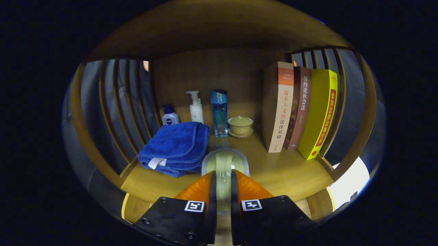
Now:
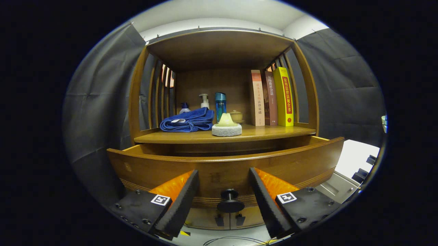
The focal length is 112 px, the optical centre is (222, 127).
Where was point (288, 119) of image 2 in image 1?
[314, 152]
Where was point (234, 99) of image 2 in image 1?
[239, 96]
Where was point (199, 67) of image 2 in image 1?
[184, 48]
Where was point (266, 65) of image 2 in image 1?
[293, 49]
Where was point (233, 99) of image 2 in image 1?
[238, 95]
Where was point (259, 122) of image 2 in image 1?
[274, 148]
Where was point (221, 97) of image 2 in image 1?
[219, 99]
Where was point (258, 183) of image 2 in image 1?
on the gripper
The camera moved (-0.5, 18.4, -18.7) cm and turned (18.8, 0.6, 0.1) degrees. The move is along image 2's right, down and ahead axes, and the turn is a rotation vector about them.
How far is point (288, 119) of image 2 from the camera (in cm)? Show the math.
Match in image 1: (314, 152)
Lens distortion: too large to triangulate
Depth ~ 37.6 cm
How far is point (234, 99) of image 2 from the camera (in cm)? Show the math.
Match in image 1: (239, 96)
Lens distortion: too large to triangulate
Depth ~ 60.6 cm
